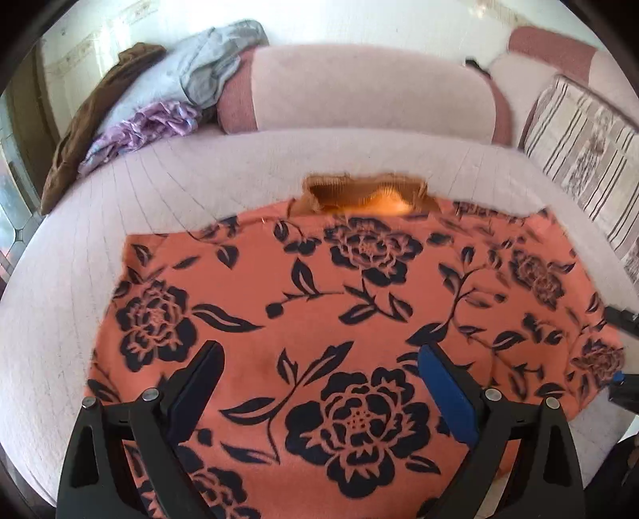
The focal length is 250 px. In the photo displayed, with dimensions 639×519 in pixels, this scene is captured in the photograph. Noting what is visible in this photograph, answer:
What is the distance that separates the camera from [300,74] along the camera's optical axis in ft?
1.36

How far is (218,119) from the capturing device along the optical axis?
0.48 meters

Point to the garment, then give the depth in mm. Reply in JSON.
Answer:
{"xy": [352, 319], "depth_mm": 151}

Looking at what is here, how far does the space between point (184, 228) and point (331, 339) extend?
0.21 meters

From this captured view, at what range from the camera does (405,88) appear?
0.43m

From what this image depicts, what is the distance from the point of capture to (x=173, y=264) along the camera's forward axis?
18.0 centimetres

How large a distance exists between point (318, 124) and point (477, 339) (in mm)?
513

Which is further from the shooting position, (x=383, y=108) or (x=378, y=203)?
(x=383, y=108)

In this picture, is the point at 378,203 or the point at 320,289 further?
the point at 378,203

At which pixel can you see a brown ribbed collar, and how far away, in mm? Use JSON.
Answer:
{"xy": [363, 194], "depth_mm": 250}

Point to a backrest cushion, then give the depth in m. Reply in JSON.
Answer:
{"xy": [371, 92], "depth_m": 0.439}

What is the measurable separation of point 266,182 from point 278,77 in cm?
33.8

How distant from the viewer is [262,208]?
23.5cm

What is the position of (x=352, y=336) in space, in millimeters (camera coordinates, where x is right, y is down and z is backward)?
(20, 38, -143)

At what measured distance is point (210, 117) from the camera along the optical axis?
18.79 inches

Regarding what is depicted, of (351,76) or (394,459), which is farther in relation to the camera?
(351,76)

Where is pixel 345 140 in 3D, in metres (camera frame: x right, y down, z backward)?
(0.049, -0.241, -0.402)

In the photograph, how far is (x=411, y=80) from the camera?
42.3 centimetres

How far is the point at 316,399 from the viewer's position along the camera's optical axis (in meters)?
0.12

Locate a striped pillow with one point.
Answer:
[583, 151]

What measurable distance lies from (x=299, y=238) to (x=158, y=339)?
13.4 cm
